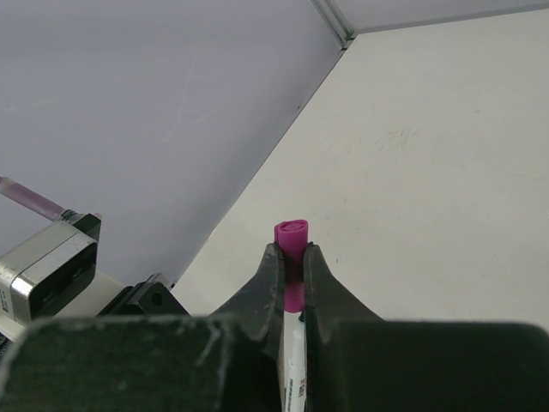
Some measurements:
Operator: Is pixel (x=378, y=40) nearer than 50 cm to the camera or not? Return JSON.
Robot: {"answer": false}
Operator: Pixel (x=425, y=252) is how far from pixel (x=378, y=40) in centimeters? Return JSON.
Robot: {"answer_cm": 46.5}
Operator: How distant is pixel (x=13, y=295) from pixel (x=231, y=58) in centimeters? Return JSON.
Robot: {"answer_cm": 62.6}
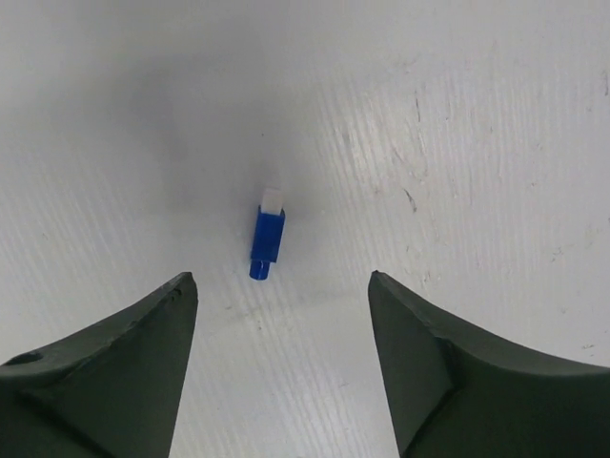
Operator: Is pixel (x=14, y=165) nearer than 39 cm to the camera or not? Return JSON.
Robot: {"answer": true}
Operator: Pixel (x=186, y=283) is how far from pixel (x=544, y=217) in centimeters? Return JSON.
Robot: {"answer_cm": 18.0}
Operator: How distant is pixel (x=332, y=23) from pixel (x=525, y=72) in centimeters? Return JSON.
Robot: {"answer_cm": 9.1}
